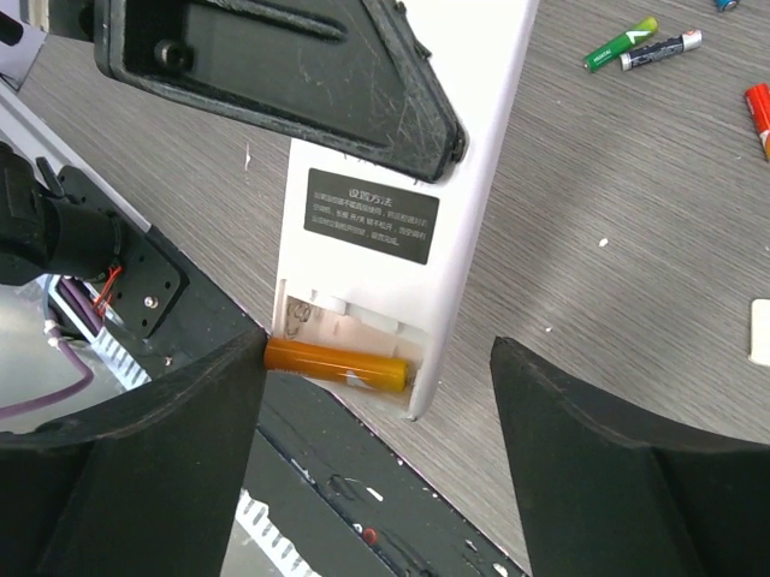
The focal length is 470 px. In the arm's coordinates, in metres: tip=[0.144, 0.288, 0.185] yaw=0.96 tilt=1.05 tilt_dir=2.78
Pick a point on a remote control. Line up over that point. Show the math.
Remote control: at (397, 204)
Going straight down, the gripper lands at: (378, 344)
Error right in the image ≈ 0.020 m
Error up in the image ≈ 0.034 m
Image right, in the arm's axes = (cos(yaw), sin(yaw)) = (cos(0.96), sin(0.96)) = (0.574, 0.819)
Image up, in the arm's axes = (-sin(yaw), cos(yaw)) = (-0.819, 0.574)
Move = error right · image right + error up · image up = 0.020 · (0.574, 0.819) + 0.034 · (-0.819, 0.574) = (-0.016, 0.036) m
Target = tip + move = (0.144, 0.288) + (-0.016, 0.036) = (0.128, 0.324) m
Distance to move = √((-0.016)² + 0.036²) = 0.039 m
Already lined up (within 0.02 m)? 0.039 ≥ 0.02, so no
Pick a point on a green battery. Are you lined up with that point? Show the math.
Green battery: at (620, 46)
Going straight down, the gripper lands at: (378, 344)
Error right in the image ≈ 0.088 m
Error up in the image ≈ 0.180 m
Image right, in the arm's axes = (cos(yaw), sin(yaw)) = (cos(0.96), sin(0.96)) = (0.574, 0.819)
Image up, in the arm's axes = (-sin(yaw), cos(yaw)) = (-0.819, 0.574)
Move = error right · image right + error up · image up = 0.088 · (0.574, 0.819) + 0.180 · (-0.819, 0.574) = (-0.097, 0.175) m
Target = tip + move = (0.144, 0.288) + (-0.097, 0.175) = (0.047, 0.463) m
Distance to move = √((-0.097)² + 0.175²) = 0.200 m
Lined up (within 0.02 m)? 0.200 ≥ 0.02, so no
